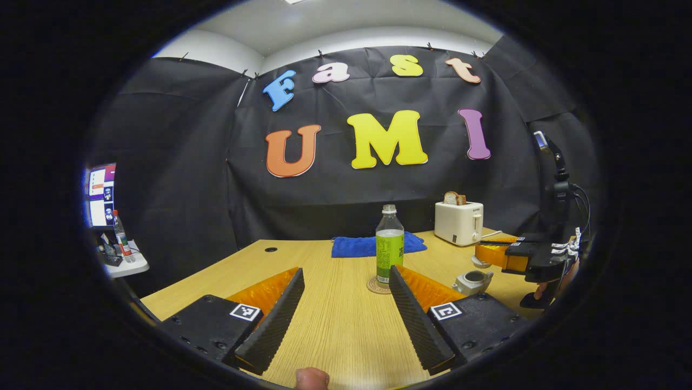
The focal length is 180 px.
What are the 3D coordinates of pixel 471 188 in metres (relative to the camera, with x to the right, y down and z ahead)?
(0.601, -0.046, 0.651)

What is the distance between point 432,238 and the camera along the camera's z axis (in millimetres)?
612

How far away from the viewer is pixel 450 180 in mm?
651

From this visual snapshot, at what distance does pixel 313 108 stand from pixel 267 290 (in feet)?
2.851

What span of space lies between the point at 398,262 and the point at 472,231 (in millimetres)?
349

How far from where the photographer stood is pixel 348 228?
712mm

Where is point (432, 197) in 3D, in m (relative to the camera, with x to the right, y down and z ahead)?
(0.372, 0.001, 0.662)

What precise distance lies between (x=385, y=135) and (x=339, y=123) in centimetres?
21.7

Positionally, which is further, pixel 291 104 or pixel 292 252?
pixel 291 104

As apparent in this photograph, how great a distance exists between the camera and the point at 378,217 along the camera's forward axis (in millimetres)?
696

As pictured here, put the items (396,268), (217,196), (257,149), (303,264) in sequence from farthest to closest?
(257,149), (217,196), (303,264), (396,268)

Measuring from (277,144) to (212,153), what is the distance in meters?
0.366

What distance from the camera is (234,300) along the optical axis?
0.234 feet

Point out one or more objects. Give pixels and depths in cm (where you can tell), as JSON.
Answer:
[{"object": "water bottle", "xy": [390, 244]}, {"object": "teapot", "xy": [473, 280]}, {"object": "small white side table", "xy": [127, 266]}, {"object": "lit computer monitor", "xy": [101, 195]}, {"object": "counter", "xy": [334, 324], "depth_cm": 21.1}]

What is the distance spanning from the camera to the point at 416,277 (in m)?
0.110

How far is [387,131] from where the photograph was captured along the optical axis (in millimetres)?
674

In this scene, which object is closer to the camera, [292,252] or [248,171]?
[292,252]

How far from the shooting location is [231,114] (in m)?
0.740
